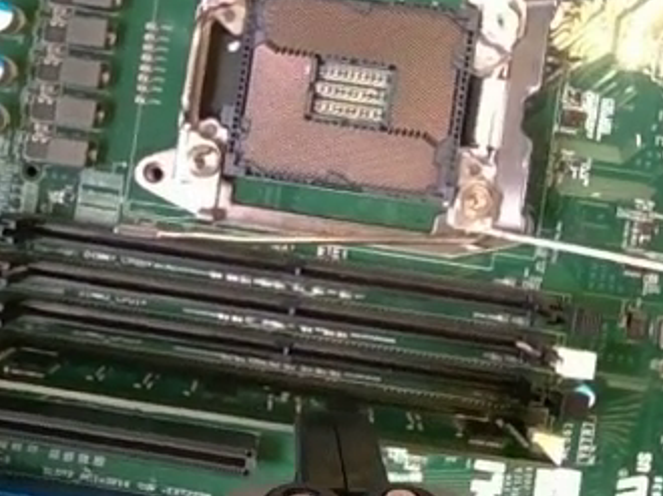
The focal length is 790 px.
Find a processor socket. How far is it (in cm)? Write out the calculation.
Location: (338, 91)
Edges: (243, 76), (462, 106)
Apparent size = sqrt((462 - 243)**2 + (106 - 76)**2) = 221 px
Actual size ~ 5.7 cm
Depth = focal length * actual size / apparent size = 790 * 5.7 / 221 = 20.4 cm
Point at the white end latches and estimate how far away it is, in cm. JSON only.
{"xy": [573, 362], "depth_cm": 18.6}
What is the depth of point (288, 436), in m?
0.20
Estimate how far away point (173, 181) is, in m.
0.20
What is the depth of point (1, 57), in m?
0.20
